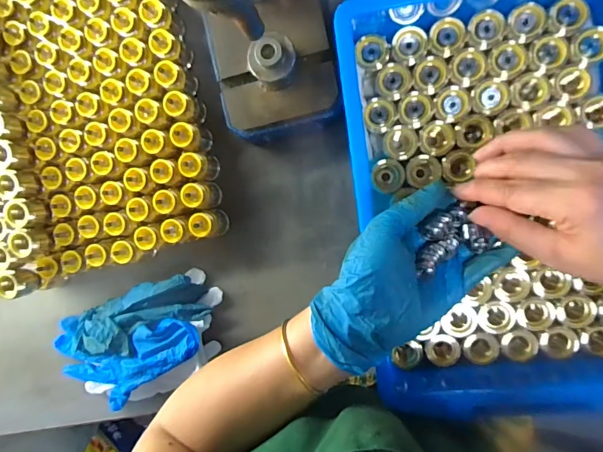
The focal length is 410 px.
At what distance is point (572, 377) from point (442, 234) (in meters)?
0.205

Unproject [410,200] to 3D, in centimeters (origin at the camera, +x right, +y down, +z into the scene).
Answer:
(7.6, -1.8, 29.3)

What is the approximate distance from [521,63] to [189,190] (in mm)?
330

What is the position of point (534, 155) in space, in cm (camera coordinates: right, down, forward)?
(14.5, -4.4, 26.3)

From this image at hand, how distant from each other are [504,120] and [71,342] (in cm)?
53.1

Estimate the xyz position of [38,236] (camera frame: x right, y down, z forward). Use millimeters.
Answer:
(-291, 11, 442)

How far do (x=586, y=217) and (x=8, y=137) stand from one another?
522 millimetres

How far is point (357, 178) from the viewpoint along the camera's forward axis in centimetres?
35.2

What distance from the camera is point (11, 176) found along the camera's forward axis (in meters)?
0.432

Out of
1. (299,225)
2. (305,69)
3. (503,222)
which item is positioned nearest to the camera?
(503,222)

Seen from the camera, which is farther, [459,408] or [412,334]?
[459,408]

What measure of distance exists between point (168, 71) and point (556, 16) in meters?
0.358

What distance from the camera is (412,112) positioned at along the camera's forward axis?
0.378 metres

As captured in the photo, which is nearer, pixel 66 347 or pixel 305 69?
pixel 305 69

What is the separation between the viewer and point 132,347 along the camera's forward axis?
1.535ft

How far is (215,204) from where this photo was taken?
0.470 metres

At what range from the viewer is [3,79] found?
0.450m

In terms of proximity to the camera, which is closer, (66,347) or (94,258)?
(94,258)

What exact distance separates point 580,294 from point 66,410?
57.6 centimetres

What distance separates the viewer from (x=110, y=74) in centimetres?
44.1

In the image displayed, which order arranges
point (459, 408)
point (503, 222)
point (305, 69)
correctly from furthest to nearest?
point (305, 69), point (459, 408), point (503, 222)

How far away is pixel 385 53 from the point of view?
1.235 feet

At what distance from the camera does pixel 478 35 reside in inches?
14.48
